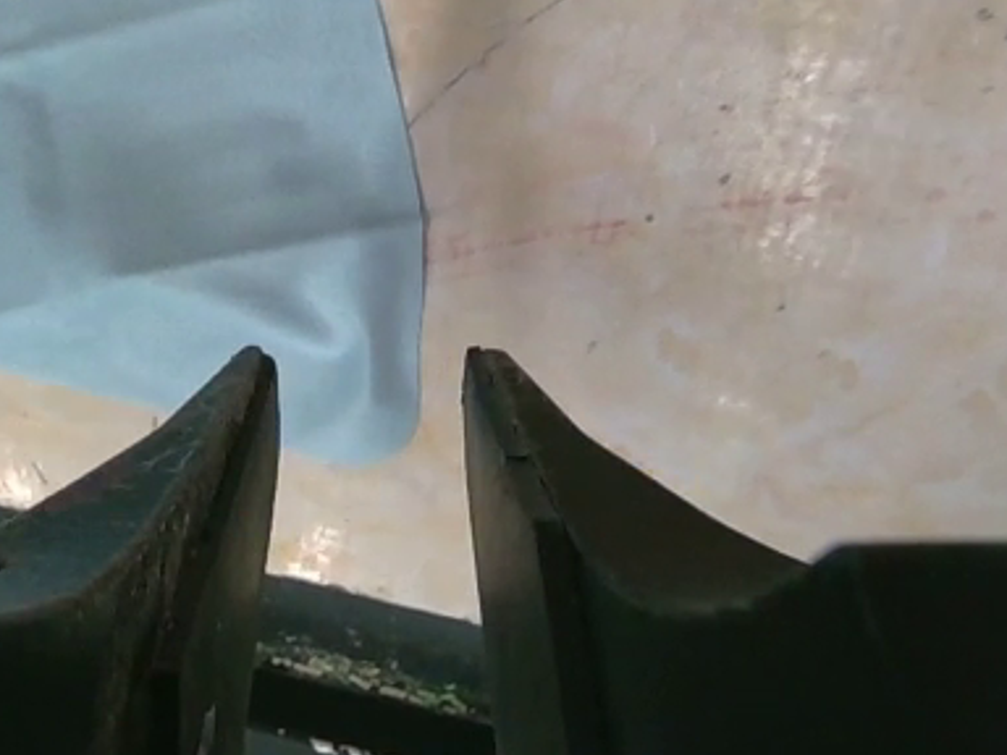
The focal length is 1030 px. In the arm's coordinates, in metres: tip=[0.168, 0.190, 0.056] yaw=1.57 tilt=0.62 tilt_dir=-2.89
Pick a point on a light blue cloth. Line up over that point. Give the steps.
Light blue cloth: pixel (61, 79)
Where the gripper would land: (422, 265)
Error right in the picture ≈ -0.070 m
Error up in the picture ≈ 0.033 m
Picture right, in the arm's axes = (cos(yaw), sin(yaw)) = (cos(1.57), sin(1.57)) = (0.001, 1.000)
Picture up, in the arm's axes = (-sin(yaw), cos(yaw)) = (-1.000, 0.001)
Move = error right × picture right + error up × picture up = -0.070 × (0.001, 1.000) + 0.033 × (-1.000, 0.001) = (-0.033, -0.070) m
Goal = tip + move = (0.168, 0.190) + (-0.033, -0.070) = (0.135, 0.120) m
Distance to move = √((-0.033)² + (-0.070)²) = 0.077 m
Already lined up (within 0.02 m)? 0.077 ≥ 0.02, so no
